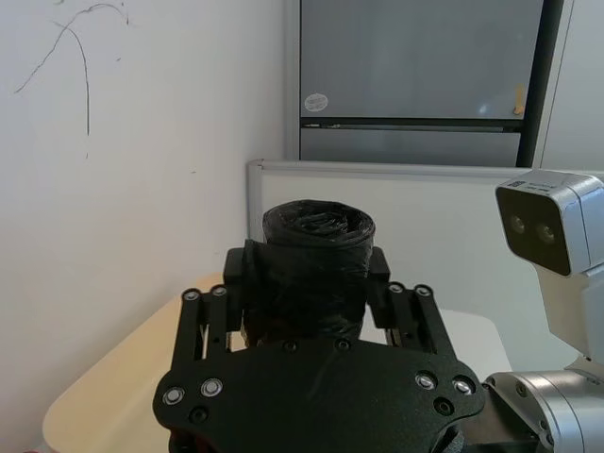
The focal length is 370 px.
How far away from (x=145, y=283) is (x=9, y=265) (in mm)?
203

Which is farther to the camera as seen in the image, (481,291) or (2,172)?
(481,291)

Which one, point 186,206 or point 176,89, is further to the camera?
point 186,206

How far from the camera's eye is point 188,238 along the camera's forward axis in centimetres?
63.8

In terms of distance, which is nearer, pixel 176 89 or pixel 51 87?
pixel 51 87

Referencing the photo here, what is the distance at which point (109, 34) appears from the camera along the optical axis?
432 mm

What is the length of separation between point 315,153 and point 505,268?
0.57m

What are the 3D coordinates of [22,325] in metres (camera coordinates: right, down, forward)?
(-0.276, 0.093, 0.362)

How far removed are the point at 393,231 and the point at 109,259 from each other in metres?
0.55

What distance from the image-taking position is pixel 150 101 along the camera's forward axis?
1.677 feet

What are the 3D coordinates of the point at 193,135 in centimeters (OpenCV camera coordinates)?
(-18.2, -16.0, 62.4)

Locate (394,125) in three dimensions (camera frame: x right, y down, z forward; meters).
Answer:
(0.245, -0.278, 0.987)

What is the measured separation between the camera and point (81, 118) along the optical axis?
0.41 metres

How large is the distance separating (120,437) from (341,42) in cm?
95.9

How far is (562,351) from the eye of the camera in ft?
2.56

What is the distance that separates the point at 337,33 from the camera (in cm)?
96.0

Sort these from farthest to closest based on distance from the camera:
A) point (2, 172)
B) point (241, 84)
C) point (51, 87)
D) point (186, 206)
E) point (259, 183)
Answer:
point (259, 183) → point (241, 84) → point (186, 206) → point (51, 87) → point (2, 172)

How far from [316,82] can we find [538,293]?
736 mm

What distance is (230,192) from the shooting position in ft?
2.55

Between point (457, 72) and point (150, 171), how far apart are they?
2.565 feet

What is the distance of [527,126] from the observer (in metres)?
0.92

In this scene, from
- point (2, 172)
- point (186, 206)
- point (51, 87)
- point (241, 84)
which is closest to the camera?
point (2, 172)

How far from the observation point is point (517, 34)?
2.851 feet
